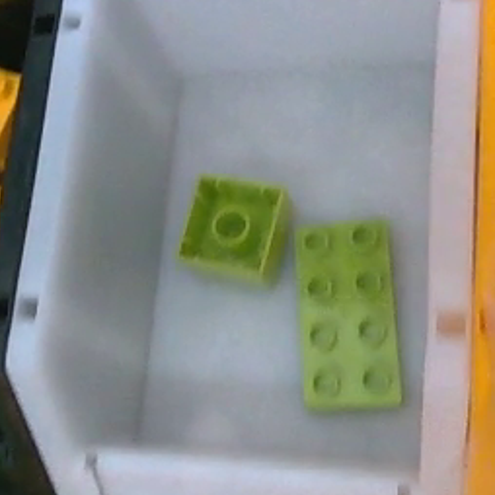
<question>Should I tell someone to clear more table space for the white bin seen at (281, 41) than for the lime-green brick seen at (351, 363)?
Options: no | yes</question>
<answer>yes</answer>
<question>If the lime-green brick seen at (351, 363) were tagged 'small' and the white bin seen at (281, 41) tagged 'large', would the tags be wrong?
Options: no | yes</question>
<answer>no</answer>
